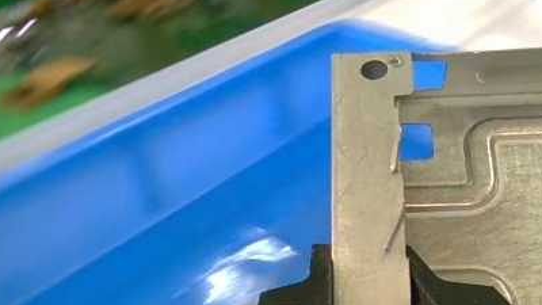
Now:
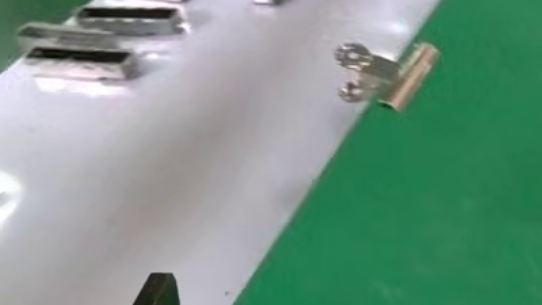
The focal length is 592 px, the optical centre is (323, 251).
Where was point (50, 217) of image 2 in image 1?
out of view
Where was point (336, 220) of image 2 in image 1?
out of view
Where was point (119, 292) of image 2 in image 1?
out of view
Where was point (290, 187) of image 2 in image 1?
out of view
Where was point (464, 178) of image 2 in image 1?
out of view
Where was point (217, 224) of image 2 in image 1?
out of view
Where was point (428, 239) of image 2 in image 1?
out of view
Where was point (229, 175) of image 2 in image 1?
out of view
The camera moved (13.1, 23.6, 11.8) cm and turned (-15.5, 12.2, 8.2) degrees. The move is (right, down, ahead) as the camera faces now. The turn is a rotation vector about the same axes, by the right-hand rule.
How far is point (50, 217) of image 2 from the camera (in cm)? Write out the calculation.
Same point in image 1: out of view, so can't triangulate
Estimated depth ~ 48.1 cm
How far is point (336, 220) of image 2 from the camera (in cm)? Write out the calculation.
Same point in image 1: out of view, so can't triangulate
Estimated depth ~ 33.8 cm
